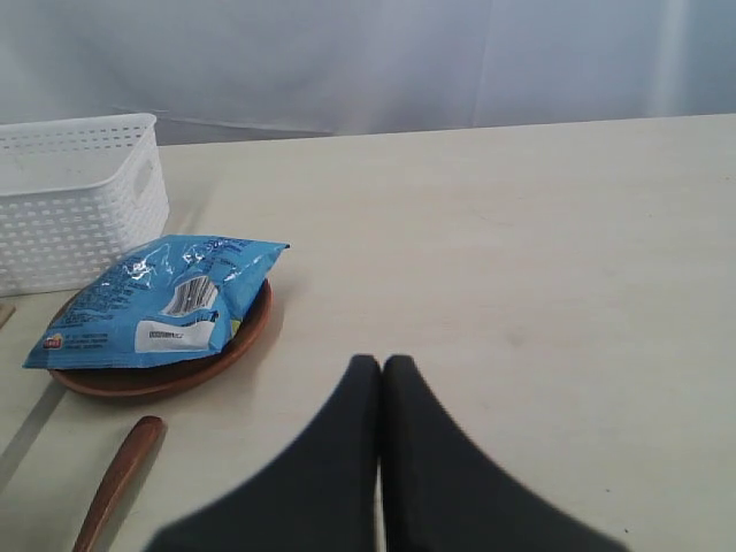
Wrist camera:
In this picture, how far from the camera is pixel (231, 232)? 51.7 cm
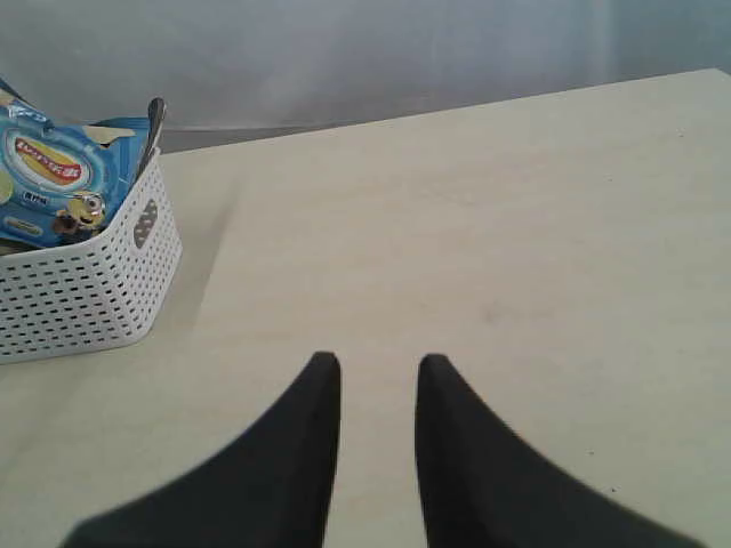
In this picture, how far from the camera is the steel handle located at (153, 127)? 44.6 cm
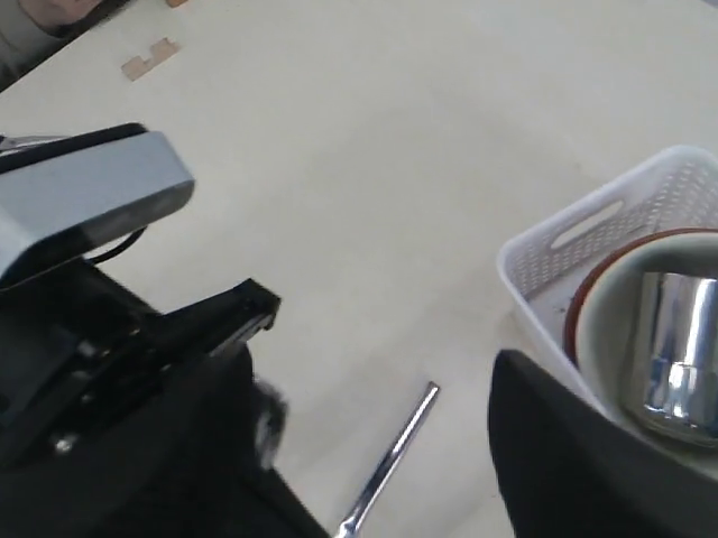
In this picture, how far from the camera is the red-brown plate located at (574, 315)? 35.4 cm
